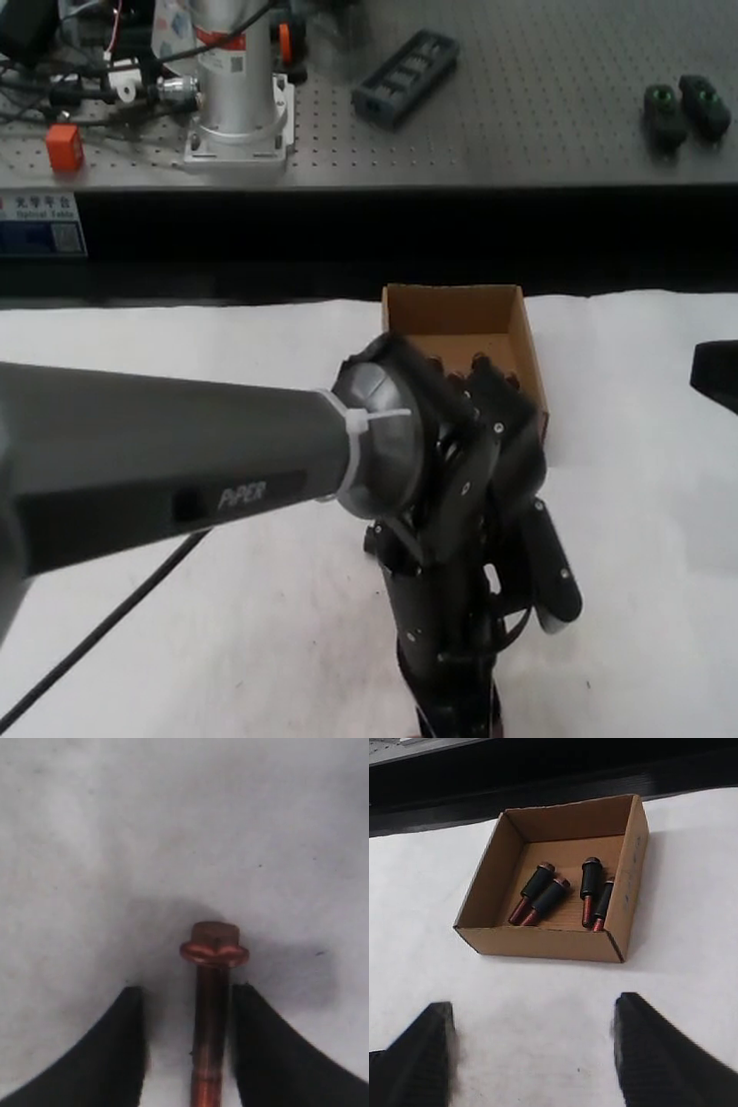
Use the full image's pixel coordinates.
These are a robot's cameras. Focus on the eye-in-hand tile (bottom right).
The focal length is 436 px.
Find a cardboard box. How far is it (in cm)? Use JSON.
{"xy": [622, 898], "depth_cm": 35.3}
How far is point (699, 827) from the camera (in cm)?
40.6
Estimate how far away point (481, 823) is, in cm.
55.2
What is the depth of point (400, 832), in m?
0.627
